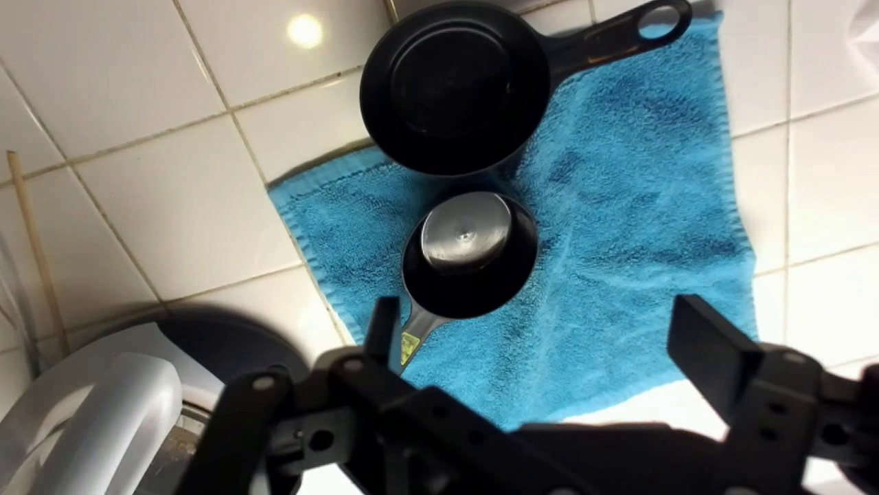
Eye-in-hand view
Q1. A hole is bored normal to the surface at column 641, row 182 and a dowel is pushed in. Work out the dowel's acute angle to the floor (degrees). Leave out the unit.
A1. 69

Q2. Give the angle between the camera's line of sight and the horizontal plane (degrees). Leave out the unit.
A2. 63

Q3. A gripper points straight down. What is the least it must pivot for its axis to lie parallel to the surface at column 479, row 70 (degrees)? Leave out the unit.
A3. 88

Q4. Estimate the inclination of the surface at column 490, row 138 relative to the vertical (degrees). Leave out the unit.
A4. 19

